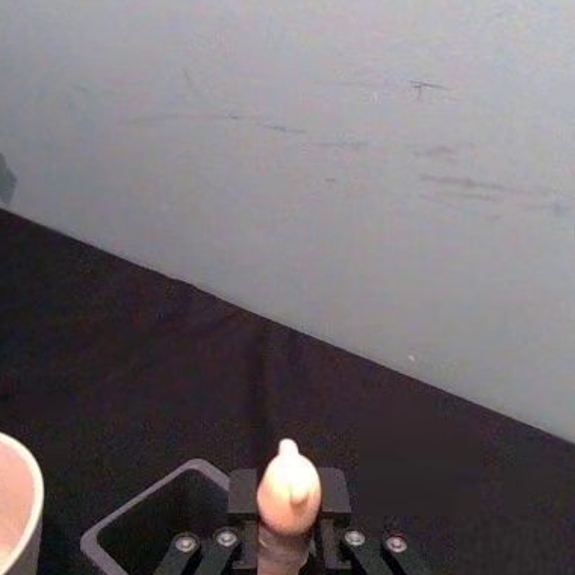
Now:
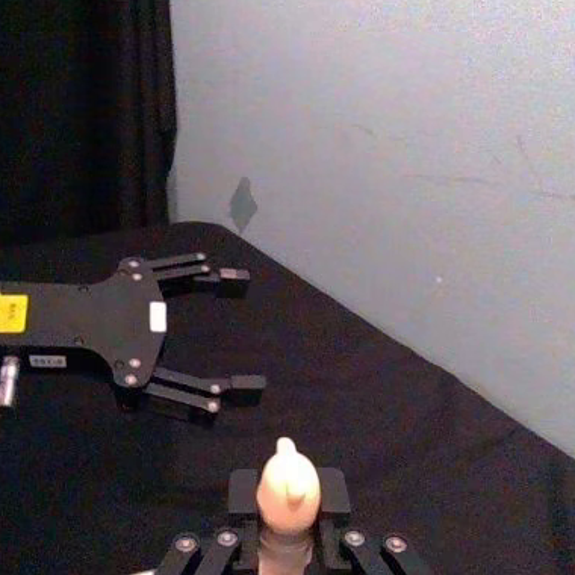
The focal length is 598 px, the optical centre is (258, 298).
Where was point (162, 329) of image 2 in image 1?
out of view
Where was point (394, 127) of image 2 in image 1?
[102, 83]
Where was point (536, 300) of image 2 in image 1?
[228, 205]
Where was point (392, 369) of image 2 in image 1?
[140, 290]
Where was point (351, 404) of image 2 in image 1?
[101, 322]
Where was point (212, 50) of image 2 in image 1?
out of view
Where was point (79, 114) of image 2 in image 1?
out of view
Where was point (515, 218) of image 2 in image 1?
[199, 142]
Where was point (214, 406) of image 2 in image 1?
out of view
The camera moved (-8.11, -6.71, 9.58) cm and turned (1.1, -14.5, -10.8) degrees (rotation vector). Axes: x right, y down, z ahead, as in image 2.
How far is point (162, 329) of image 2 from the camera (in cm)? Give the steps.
Same point in image 1: out of view, so can't triangulate
Depth ≈ 31.0 cm
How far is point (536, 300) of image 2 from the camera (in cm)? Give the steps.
Same point in image 1: (228, 205)
Lens distortion: small
Corrected for the turn = (228, 205) rotated by (-1.1, 14.5, 10.8) degrees = (398, 225)
Shift in x = 398 - 536 = -138 px
Pixels from centre = 398 - 258 = 140 px
Depth = (focal length * move right - pixels from centre * move ahead) / shift = (598 * (-8.11) - 140 * 9.58) / (-138) = (-4849.78 - 1341.2) / (-138) = -6190.98 / (-138) = 44.9 cm
